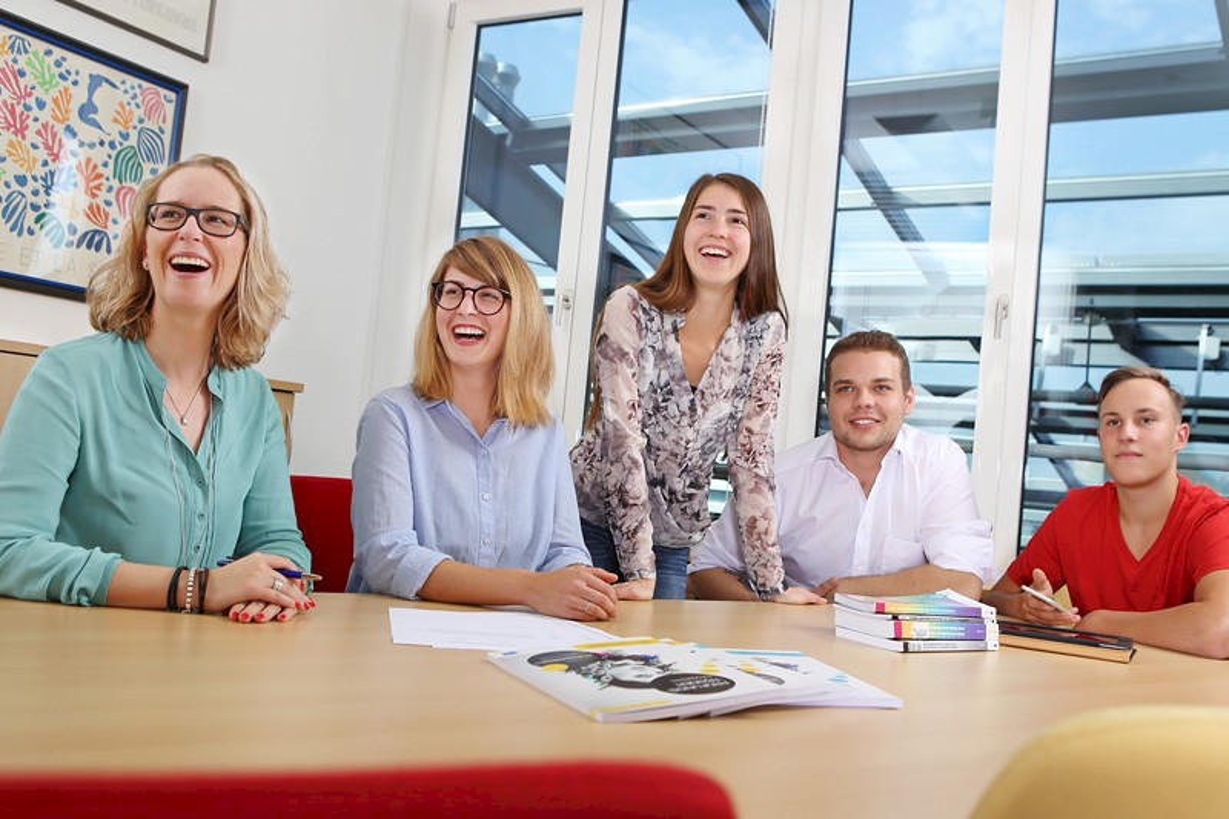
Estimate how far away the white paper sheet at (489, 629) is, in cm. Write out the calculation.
Edges: (389, 629), (616, 636)
Actual size ≈ 29.7 cm
Apparent size = √((616 − 389)² + (636 − 629)²) = 227 px
Focal length ≈ 1020 px
Distance = focal length × actual size ÷ apparent size = 1020 × 29.7 ÷ 227 = 133.5 cm
